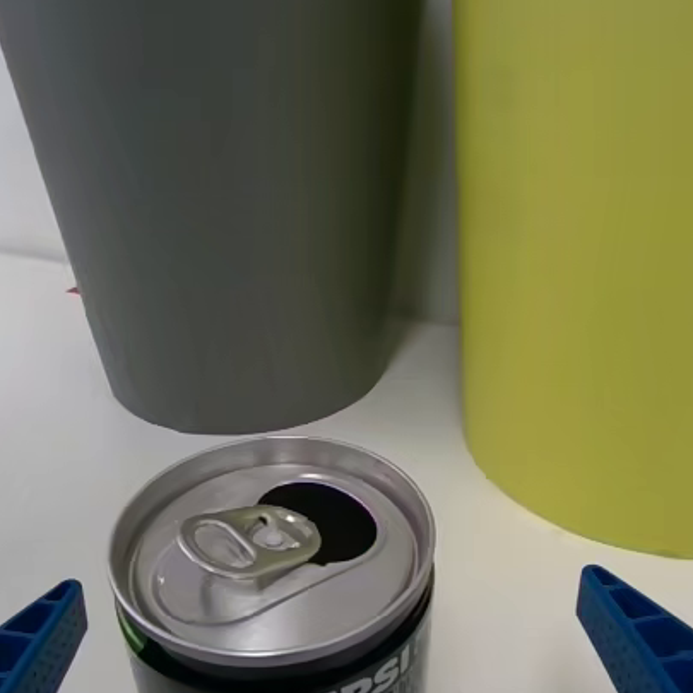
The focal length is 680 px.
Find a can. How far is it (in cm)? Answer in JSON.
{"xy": [276, 639], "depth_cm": 9.1}
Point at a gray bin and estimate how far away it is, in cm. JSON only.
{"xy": [216, 106], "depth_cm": 24.2}
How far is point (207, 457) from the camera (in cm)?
12.6
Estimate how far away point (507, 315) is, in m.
0.242
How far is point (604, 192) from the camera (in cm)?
19.2
